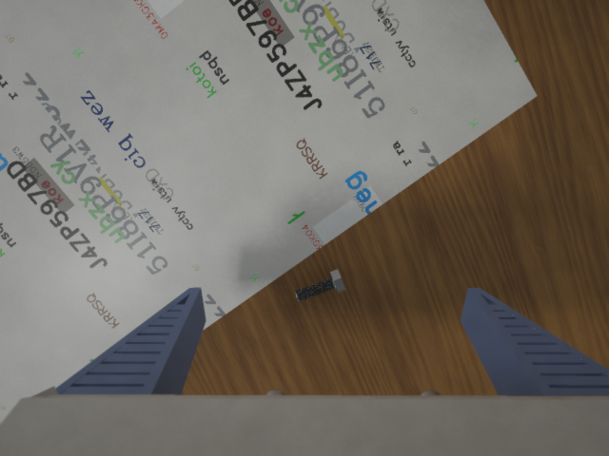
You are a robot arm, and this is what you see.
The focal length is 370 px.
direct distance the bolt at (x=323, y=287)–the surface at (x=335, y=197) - 4.0 cm
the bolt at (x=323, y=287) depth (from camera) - 16.4 cm
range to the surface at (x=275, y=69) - 15.3 cm
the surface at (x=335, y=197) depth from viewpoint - 16.4 cm
